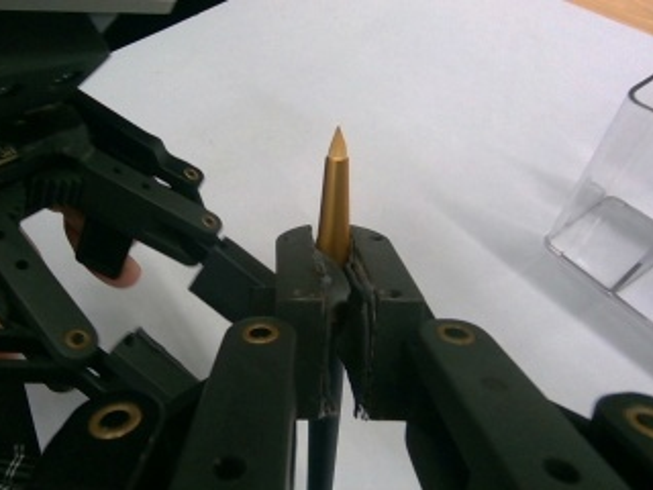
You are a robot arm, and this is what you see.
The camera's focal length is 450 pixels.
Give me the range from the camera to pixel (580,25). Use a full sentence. Pixel (580,25) sits 38 cm from the camera.
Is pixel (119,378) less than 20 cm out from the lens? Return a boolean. true
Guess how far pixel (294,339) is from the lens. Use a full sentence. In camera coordinates, pixel (294,339) has a depth of 7 cm.
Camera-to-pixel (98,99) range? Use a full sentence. The camera depth at pixel (98,99) is 38 cm.
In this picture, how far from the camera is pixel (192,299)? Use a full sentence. From the lens, pixel (192,299) is about 26 cm away.
